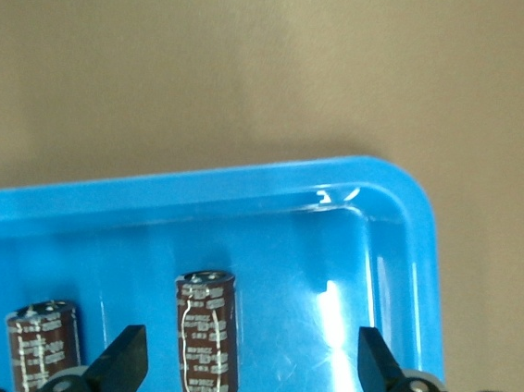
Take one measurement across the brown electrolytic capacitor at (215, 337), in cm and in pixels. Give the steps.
Actual span: about 2.7 cm
Edge pixels: (178, 339), (236, 337)
Span in the image = sqrt((236 - 178)^2 + (339 - 337)^2) = 58 px
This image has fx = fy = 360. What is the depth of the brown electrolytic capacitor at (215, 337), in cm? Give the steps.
Distance from the camera = focal length * actual span / span in the image = 360 * 2.7 / 58 = 16.8 cm
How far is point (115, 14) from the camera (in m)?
0.187
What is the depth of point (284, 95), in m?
0.191
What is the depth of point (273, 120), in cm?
19.2
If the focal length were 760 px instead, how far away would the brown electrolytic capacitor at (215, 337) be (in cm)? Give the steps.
Distance from the camera = focal length * actual span / span in the image = 760 * 2.7 / 58 = 35.4 cm
